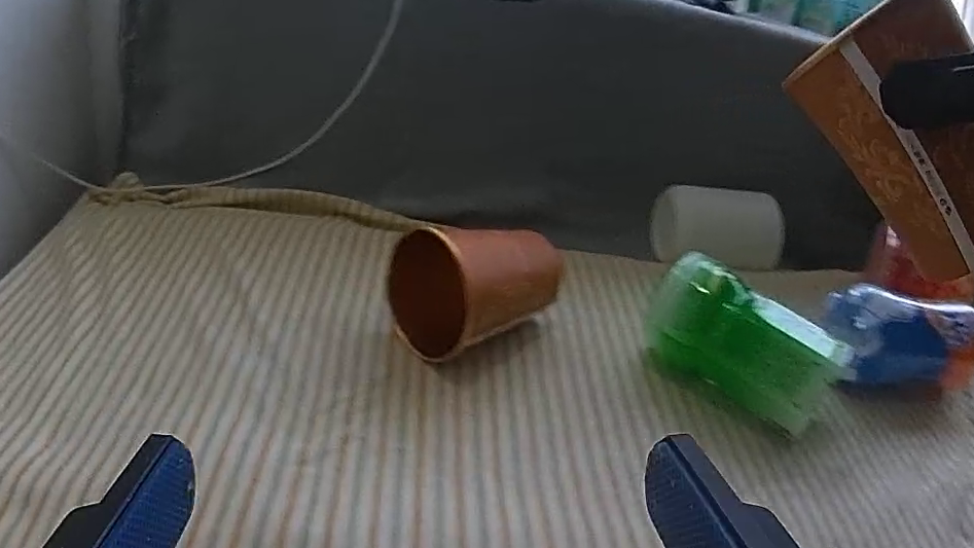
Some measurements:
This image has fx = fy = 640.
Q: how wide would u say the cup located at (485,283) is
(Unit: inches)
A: roughly 2.5 in
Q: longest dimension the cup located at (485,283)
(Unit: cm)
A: It's 9.8 cm long.
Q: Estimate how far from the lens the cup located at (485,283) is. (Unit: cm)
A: Depth: 32.2 cm.
